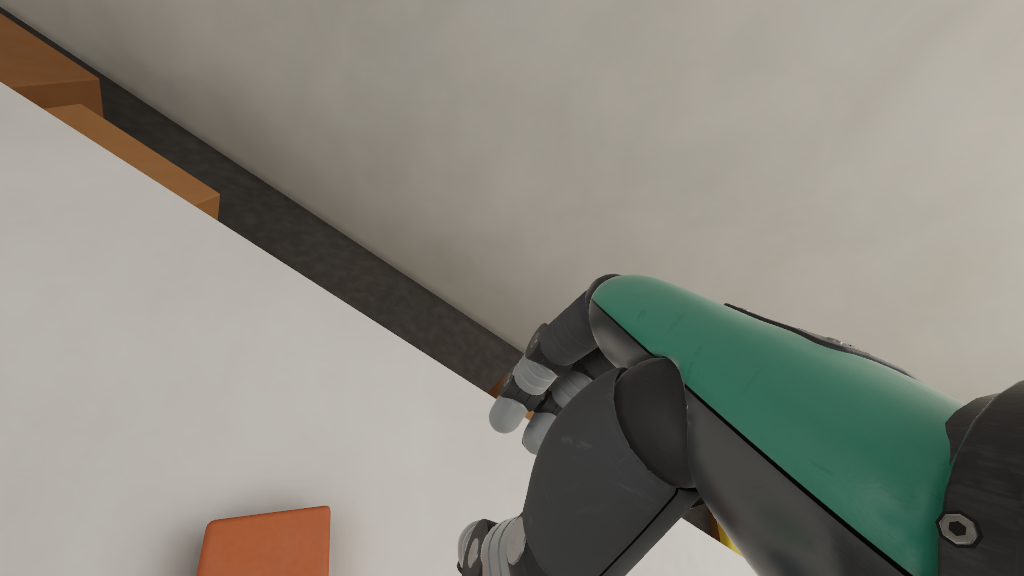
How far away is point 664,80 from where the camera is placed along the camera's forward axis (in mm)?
1145

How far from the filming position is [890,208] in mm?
1171

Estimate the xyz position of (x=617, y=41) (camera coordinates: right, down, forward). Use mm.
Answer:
(305, -713, 1123)

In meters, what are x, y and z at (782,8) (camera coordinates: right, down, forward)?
(0.694, -0.718, 0.997)

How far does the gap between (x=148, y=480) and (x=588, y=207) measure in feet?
4.288

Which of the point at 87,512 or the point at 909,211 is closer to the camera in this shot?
the point at 87,512

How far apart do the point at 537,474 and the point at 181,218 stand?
662 millimetres

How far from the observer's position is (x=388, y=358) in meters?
0.574

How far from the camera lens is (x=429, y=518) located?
1.519 feet

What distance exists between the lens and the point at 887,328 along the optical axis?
136.8cm

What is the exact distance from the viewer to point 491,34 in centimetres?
119.6

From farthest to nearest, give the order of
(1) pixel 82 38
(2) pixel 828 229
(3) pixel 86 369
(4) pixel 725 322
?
(1) pixel 82 38 → (2) pixel 828 229 → (3) pixel 86 369 → (4) pixel 725 322

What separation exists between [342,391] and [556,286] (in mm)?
1205

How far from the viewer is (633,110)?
1.208m

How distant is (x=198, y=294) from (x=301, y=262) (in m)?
1.161

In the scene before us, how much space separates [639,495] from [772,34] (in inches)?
53.39

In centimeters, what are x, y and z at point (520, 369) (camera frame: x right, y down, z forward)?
(0.5, 4.4, 21.0)

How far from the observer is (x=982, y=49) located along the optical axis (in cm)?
94.4

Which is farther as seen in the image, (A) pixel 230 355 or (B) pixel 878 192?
(B) pixel 878 192

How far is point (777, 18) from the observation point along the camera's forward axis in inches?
39.73

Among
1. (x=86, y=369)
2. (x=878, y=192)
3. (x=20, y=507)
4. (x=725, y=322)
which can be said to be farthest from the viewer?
(x=878, y=192)

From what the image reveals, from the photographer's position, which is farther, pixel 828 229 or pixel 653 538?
pixel 828 229

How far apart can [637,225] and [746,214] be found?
344 mm
